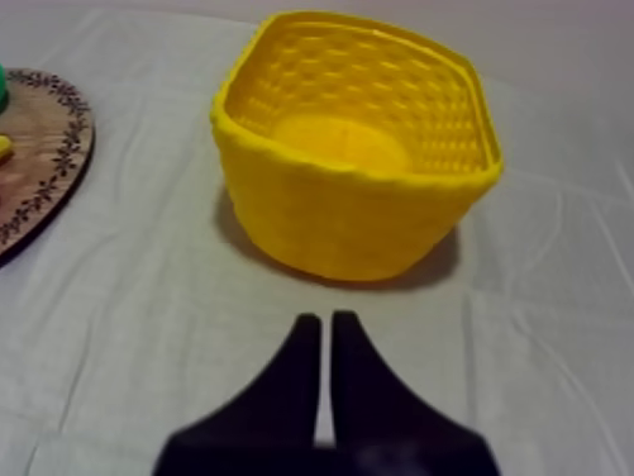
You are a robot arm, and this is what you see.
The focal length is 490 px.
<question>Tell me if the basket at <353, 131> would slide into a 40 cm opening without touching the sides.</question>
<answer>yep</answer>
